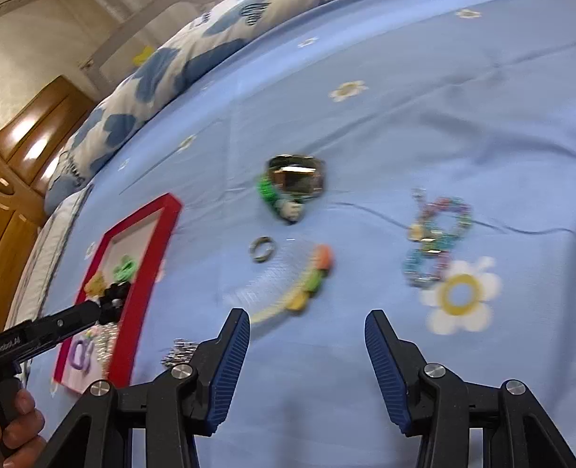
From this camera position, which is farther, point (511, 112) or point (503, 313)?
point (511, 112)

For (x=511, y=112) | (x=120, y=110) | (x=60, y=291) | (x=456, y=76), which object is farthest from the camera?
(x=120, y=110)

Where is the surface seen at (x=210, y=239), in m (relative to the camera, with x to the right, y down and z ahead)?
(-0.084, 0.005, 0.307)

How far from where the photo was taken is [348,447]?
4.77 inches

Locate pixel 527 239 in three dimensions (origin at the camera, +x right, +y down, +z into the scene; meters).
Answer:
(0.141, 0.002, 0.128)

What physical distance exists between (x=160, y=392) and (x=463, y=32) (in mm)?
517

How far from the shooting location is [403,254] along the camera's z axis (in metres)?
0.18

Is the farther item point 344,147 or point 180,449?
point 344,147

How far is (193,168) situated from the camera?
44.0 cm

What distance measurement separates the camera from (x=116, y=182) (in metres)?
0.68

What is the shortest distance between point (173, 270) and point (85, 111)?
1733 mm

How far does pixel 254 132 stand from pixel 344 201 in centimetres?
22.2

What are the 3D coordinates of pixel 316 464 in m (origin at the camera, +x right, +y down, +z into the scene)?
(0.014, 0.126, 0.122)

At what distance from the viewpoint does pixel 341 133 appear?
0.959ft

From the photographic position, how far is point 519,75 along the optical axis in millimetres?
202

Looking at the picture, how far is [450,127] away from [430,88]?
80 millimetres

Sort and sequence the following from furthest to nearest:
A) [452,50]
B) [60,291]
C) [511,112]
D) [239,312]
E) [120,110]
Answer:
[120,110] → [60,291] → [452,50] → [511,112] → [239,312]

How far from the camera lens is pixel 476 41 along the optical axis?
27.2cm

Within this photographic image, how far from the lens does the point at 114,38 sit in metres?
1.20

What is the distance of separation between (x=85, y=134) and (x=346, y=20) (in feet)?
3.29

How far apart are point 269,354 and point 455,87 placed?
1.018ft

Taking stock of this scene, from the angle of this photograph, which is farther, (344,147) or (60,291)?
(60,291)

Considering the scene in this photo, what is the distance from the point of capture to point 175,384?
0.231ft
